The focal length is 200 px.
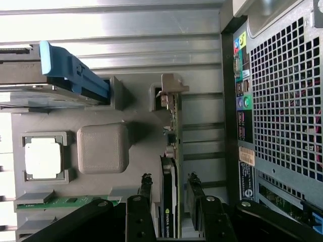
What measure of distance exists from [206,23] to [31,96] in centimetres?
22.5

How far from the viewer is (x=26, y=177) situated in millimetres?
244

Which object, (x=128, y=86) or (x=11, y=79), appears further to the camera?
(x=128, y=86)

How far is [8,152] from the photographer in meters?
0.260

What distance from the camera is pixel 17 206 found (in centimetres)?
23.3

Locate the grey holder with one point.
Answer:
(137, 150)

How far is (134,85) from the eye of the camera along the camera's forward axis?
257 millimetres

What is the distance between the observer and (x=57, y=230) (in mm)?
77

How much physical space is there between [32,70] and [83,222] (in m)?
0.081

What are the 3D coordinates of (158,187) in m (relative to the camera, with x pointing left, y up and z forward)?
(0.003, -0.085, 0.261)

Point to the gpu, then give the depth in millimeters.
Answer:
[174,137], 185 millimeters

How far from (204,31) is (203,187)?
0.678 feet

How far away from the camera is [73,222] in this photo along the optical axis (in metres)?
0.081

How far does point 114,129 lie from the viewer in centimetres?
11.8

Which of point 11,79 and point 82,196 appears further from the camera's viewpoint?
point 82,196

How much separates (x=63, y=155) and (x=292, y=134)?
0.805ft

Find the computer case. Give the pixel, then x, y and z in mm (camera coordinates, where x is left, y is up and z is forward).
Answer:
[282, 100], at (-99, 18, 160)

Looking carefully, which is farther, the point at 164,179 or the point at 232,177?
the point at 232,177

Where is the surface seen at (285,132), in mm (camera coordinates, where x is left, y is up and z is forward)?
(-101, -8, 160)

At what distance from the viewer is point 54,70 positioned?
100 millimetres
